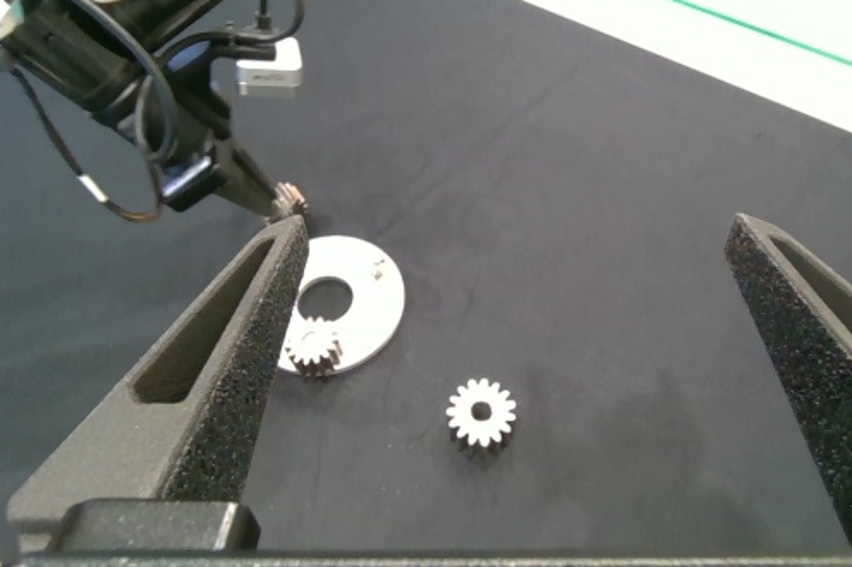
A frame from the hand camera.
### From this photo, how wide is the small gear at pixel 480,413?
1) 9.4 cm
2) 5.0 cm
2

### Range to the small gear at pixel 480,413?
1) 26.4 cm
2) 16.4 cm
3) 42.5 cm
3

